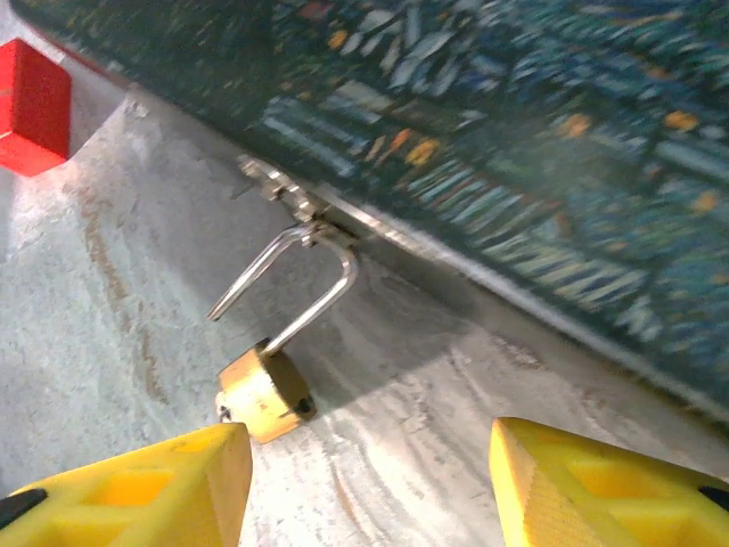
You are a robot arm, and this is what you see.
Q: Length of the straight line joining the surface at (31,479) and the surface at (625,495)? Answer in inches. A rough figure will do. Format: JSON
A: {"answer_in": 9}
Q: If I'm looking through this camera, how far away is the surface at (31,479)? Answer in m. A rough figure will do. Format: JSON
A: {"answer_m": 0.19}
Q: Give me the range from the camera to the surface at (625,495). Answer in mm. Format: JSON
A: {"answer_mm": 71}
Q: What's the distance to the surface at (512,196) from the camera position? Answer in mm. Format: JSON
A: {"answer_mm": 65}
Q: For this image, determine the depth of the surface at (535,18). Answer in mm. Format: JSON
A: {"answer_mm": 71}
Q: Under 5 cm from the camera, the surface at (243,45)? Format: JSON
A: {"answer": false}
